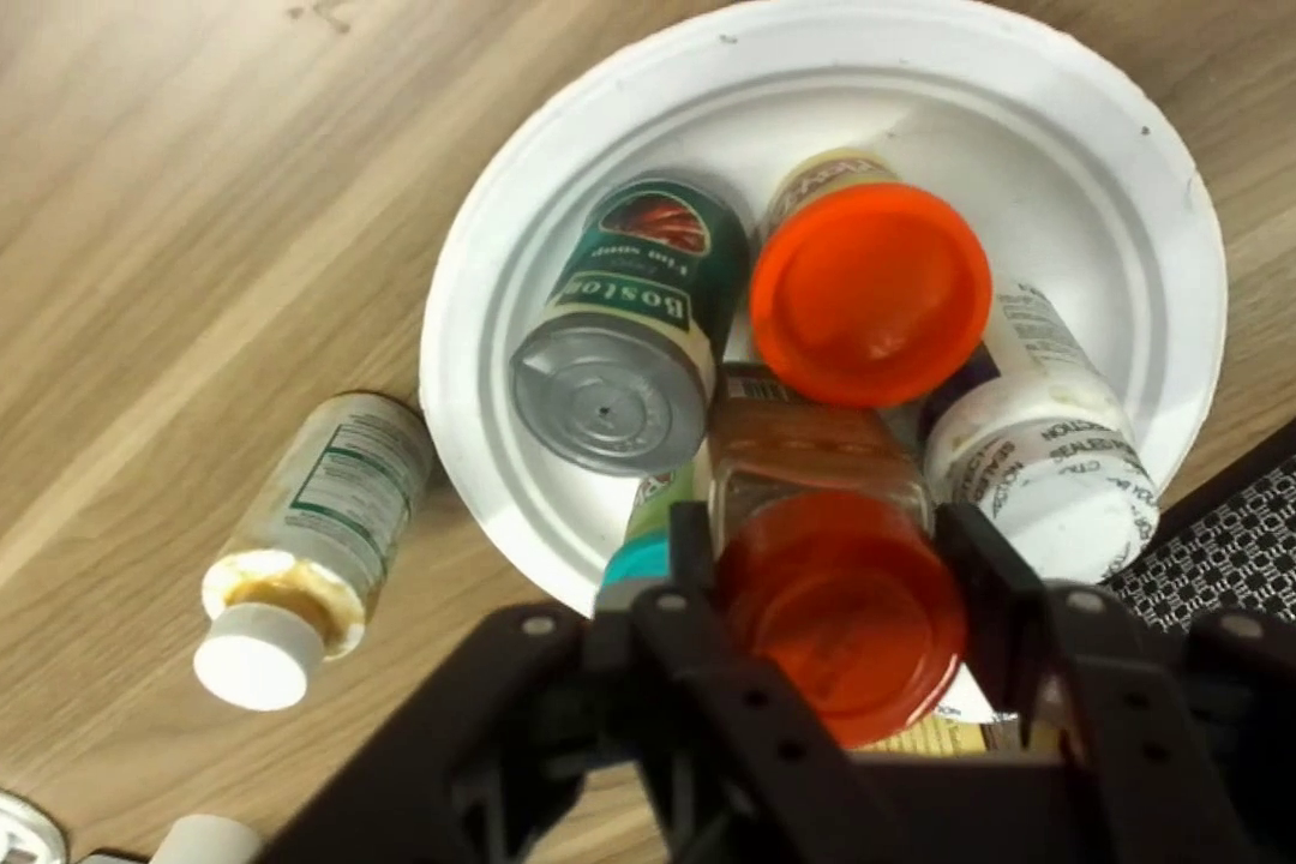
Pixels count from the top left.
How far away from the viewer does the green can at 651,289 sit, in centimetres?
That's 18.7 cm.
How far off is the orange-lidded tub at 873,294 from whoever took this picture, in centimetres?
I'd say 18.8 cm.
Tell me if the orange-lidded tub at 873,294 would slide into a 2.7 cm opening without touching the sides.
No.
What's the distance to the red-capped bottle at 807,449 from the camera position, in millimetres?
Depth: 177 mm.
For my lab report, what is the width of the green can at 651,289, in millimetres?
Somewhere near 40 mm.
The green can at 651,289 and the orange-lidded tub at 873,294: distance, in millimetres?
That's roughly 47 mm.
